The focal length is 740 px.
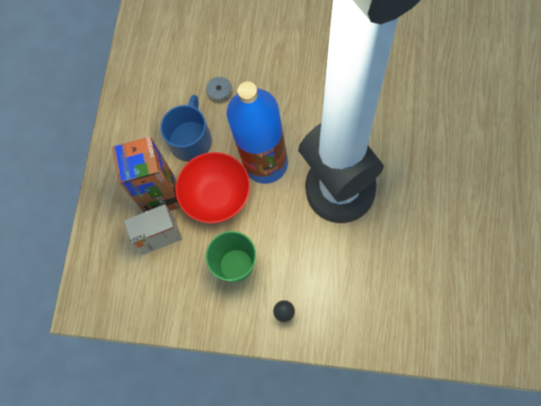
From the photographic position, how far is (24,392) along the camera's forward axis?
2.20m

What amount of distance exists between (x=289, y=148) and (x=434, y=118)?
291mm

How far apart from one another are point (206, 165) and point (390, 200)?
14.14 inches

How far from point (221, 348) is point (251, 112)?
0.44 metres

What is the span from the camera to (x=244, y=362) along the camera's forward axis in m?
2.17

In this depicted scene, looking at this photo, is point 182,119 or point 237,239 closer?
point 237,239

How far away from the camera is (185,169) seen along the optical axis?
4.678ft

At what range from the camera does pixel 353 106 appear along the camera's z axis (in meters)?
1.02

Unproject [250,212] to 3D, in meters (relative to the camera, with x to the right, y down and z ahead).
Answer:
(-0.038, 0.019, 1.433)

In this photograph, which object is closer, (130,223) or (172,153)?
(130,223)

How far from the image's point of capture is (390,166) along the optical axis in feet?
4.72

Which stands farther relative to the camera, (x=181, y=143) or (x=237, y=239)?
(x=181, y=143)

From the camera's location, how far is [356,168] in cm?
121.2

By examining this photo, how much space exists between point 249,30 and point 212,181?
342 mm

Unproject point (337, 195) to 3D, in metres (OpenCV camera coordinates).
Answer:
(0.112, -0.012, 1.241)

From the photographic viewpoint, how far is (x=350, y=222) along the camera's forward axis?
4.608 feet

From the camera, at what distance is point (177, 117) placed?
1468 millimetres
